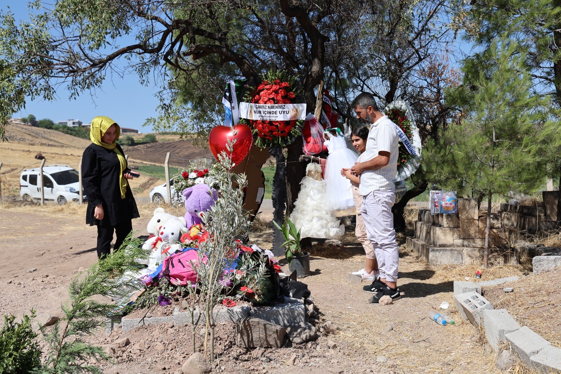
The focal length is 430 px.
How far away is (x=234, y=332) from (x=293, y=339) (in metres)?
0.46

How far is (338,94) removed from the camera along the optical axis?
9359 millimetres

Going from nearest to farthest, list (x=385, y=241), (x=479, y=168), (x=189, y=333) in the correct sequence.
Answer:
(x=189, y=333) < (x=385, y=241) < (x=479, y=168)

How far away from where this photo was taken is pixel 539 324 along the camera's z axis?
132 inches

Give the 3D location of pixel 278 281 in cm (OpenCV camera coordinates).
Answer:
(-1, 83, 373)

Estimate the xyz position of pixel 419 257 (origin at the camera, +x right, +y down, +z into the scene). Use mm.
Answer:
(2152, 1094, 6605)

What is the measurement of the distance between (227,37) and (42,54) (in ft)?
11.2

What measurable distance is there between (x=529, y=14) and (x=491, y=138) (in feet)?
5.67

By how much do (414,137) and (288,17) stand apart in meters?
2.75

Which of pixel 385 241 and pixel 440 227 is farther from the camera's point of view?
pixel 440 227

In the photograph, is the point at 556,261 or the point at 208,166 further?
the point at 208,166

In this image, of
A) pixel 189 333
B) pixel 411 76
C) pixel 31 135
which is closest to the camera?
pixel 189 333

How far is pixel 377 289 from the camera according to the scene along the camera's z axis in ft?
15.2

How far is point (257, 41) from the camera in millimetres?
8453

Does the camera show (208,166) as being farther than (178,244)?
Yes

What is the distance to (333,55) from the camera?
8.04 metres

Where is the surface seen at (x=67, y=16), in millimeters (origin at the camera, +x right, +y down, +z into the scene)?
(-3479, -2785, 6980)

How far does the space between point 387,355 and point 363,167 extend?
186cm

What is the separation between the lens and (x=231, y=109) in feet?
20.9

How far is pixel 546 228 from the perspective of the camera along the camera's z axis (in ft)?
20.0

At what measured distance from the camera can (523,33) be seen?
5.72 meters

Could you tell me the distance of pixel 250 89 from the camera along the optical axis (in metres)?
6.36

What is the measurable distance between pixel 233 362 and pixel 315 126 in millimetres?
4139
